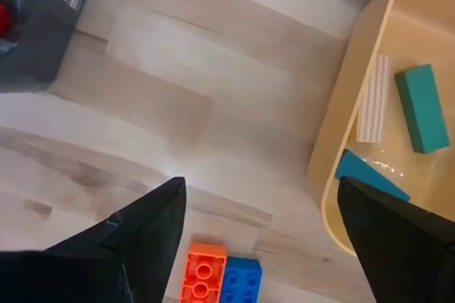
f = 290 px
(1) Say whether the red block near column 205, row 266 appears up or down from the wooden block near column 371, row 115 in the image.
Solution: down
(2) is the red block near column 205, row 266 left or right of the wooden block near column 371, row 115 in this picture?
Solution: left
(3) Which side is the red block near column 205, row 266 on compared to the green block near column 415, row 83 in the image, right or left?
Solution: left
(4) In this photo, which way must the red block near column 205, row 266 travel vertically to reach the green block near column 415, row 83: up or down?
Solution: up
